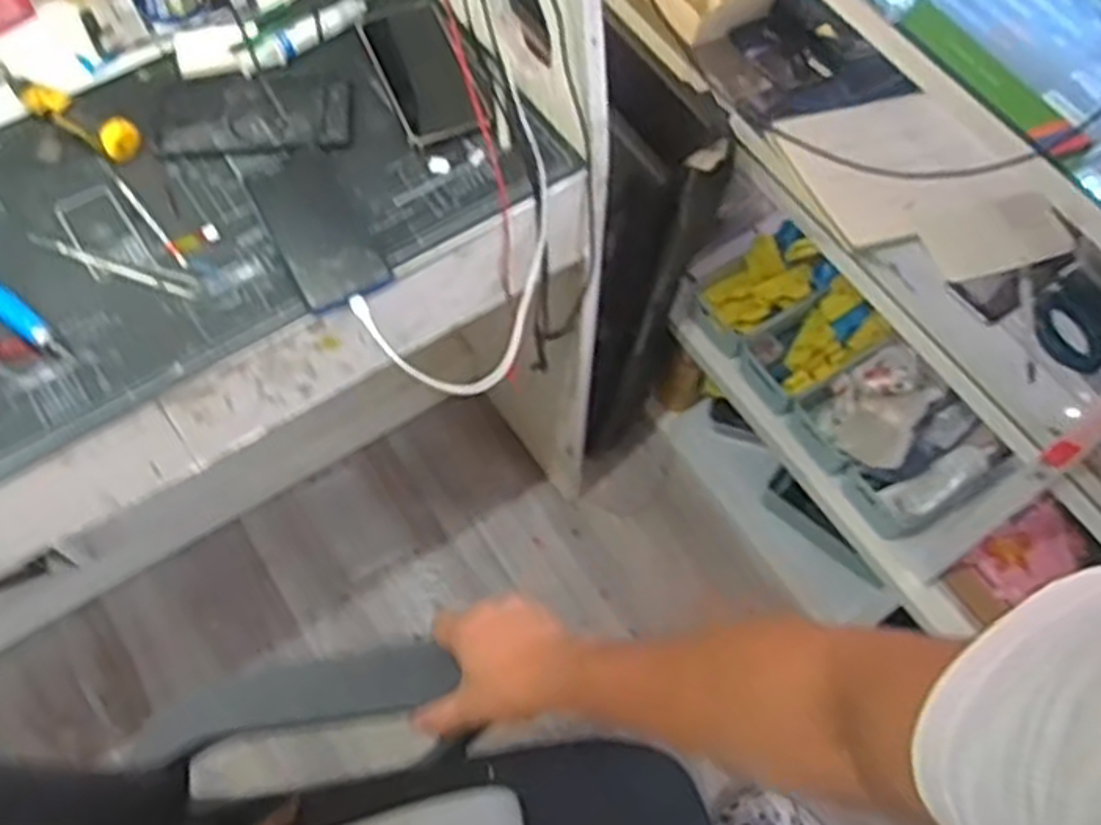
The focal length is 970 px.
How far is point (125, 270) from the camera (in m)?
0.80
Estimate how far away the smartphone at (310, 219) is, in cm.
81.9
